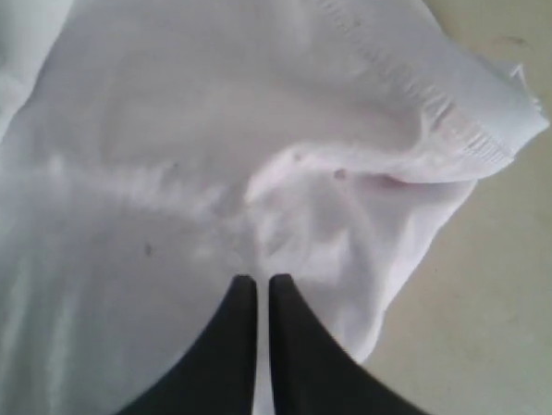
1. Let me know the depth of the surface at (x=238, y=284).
~111 mm
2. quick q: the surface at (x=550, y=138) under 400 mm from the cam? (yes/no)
yes
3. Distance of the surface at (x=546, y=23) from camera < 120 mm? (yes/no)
no
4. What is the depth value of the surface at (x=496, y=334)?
~219 mm
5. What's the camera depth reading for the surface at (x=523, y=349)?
~223 mm
